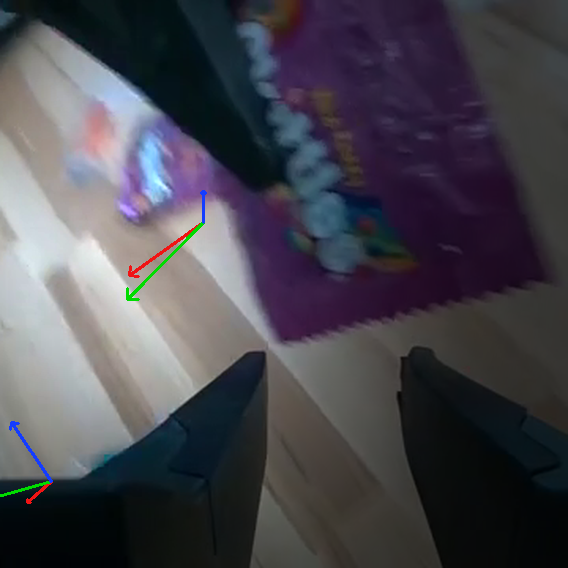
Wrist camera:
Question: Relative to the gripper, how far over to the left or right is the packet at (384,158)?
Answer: Approximately 0.9 cm to the right.

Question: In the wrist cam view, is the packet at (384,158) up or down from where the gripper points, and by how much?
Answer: Jog 4.3 cm up.

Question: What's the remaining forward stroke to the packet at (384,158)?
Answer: 1.1 cm more.

